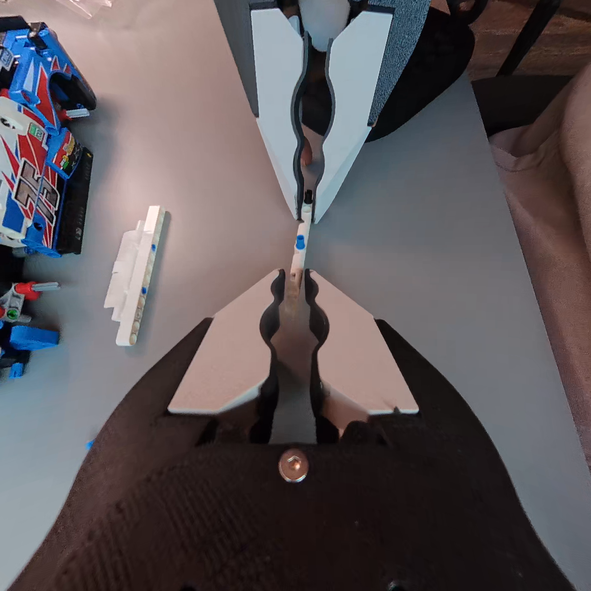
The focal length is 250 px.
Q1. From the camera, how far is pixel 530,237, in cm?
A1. 17.5

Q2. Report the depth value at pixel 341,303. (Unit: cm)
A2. 10.5

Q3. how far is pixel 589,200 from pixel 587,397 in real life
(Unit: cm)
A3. 11.1

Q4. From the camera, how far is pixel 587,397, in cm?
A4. 13.9

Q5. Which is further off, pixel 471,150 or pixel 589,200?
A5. pixel 471,150

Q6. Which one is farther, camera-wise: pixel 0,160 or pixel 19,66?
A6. pixel 19,66

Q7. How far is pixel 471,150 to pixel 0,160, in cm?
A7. 32.5

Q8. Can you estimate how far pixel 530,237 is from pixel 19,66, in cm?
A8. 37.7

